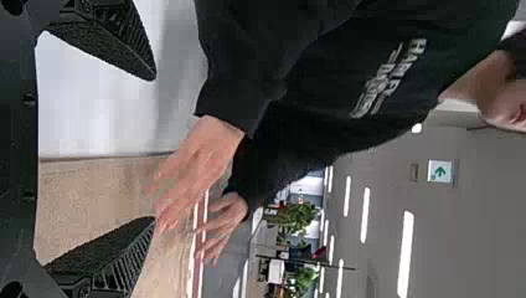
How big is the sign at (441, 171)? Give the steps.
Actual span ≈ 23.8 cm
Edge pixels: (441, 160), (441, 183)
Span in pixels = 183 − 160 = 23 px
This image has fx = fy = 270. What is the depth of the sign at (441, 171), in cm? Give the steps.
Depth = focal length × actual span ÷ span in pixels = 270 × 23.8 ÷ 23 = 279.4 cm
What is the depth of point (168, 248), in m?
0.497
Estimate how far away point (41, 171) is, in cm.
24.1
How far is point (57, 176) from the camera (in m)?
0.257
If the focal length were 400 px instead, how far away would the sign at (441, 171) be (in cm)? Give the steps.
Depth = focal length × actual span ÷ span in pixels = 400 × 23.8 ÷ 23 = 413.9 cm
